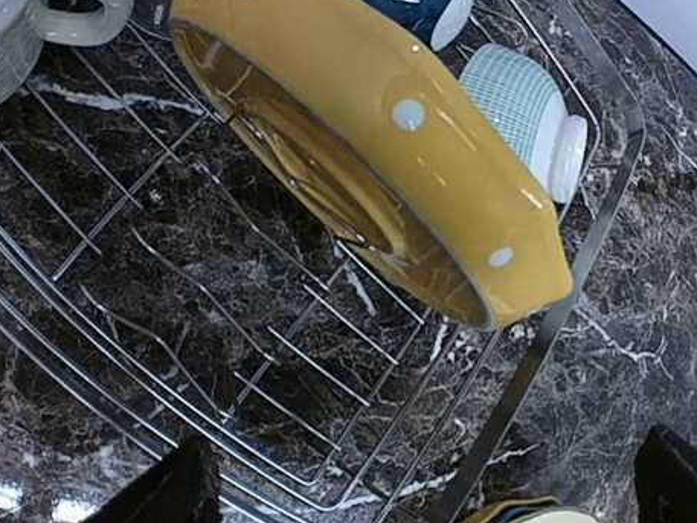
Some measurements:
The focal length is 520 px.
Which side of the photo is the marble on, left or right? Left
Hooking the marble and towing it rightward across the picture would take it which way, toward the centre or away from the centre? Toward the centre
